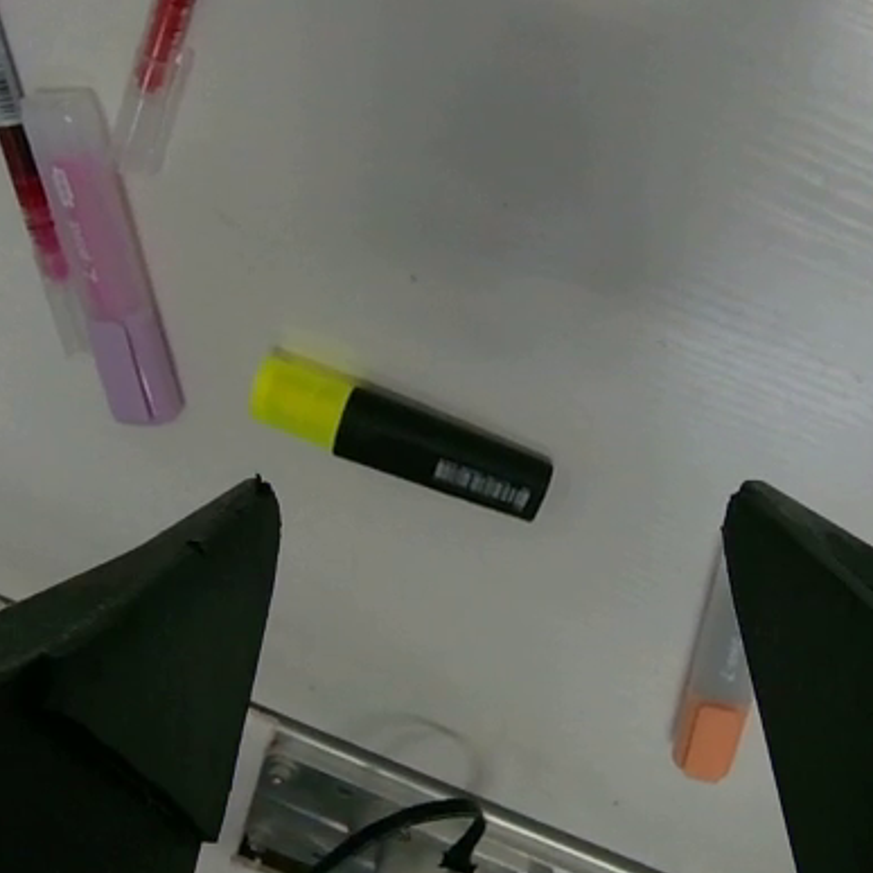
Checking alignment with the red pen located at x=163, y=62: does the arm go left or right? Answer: Left, as far as I can tell.
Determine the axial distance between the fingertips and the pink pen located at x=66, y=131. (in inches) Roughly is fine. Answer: 6 in in the pointing direction.
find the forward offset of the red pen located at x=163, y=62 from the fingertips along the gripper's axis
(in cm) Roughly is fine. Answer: About 16 cm along the axis.
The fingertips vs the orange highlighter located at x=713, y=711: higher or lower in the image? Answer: The fingertips are higher in the image.
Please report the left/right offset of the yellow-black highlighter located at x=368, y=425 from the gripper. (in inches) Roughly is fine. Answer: It comes to 2 in left.
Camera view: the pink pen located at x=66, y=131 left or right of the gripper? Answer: Left, judging by the image.
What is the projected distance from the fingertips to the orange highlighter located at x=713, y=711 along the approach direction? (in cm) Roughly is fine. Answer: Close to 4 cm.
